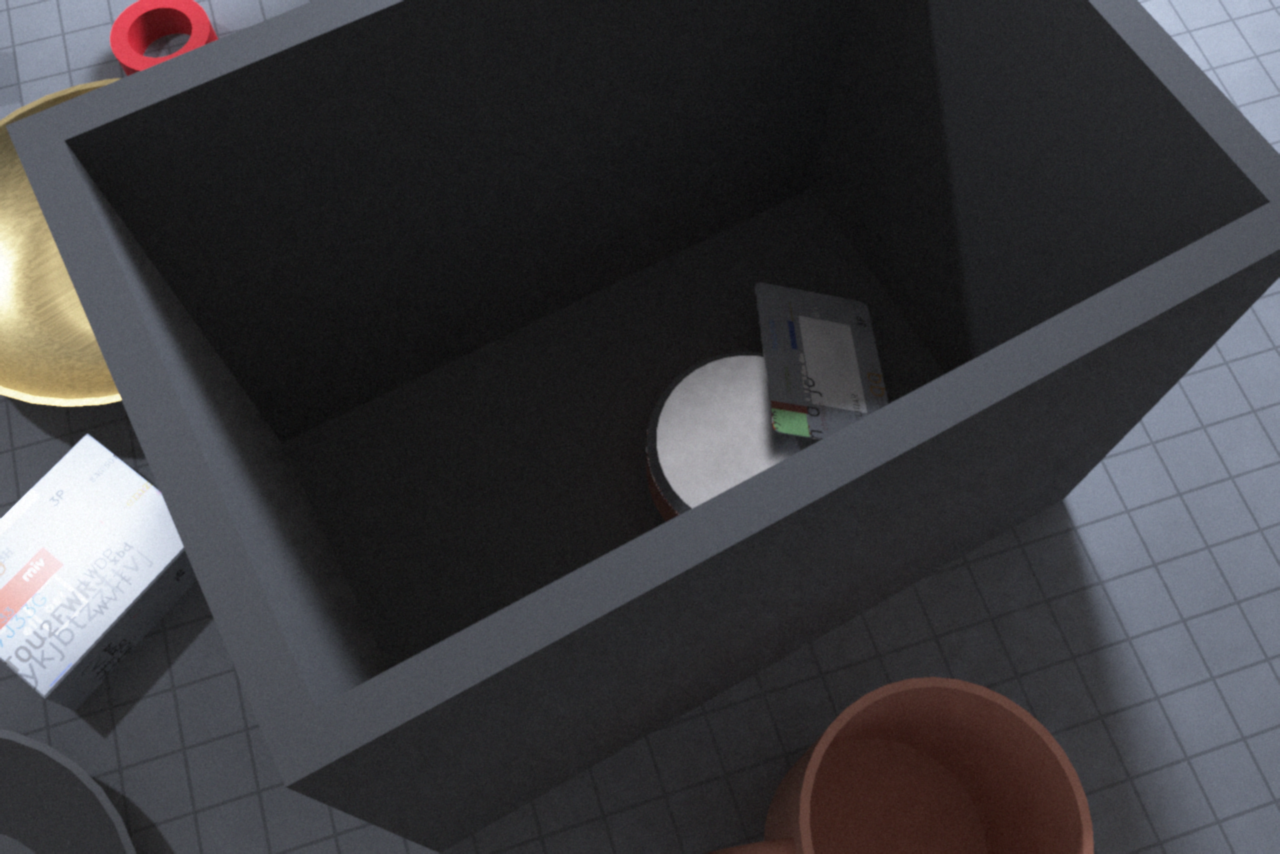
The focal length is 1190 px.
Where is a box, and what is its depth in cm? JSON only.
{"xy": [85, 573], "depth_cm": 47.5}
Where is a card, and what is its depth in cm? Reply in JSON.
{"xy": [818, 361], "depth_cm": 50.6}
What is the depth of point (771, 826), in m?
0.440
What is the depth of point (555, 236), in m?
0.496
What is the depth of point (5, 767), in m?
0.456
